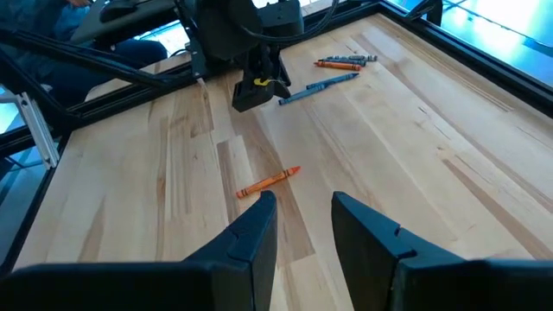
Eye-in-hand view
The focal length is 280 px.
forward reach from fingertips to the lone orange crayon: 0.241 metres
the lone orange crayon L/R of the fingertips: left
